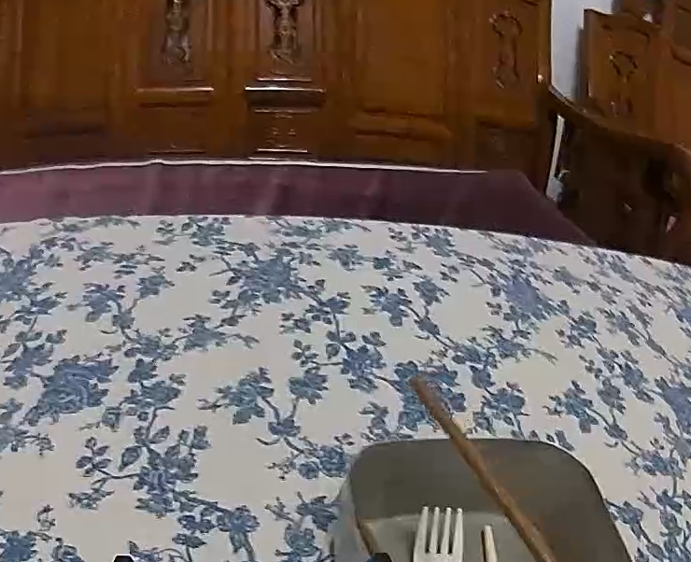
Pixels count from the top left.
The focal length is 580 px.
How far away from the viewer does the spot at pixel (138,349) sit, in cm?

37.3 centimetres or so.

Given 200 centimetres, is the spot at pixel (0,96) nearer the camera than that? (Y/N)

Y

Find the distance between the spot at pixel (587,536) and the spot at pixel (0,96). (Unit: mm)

approx 1307 millimetres

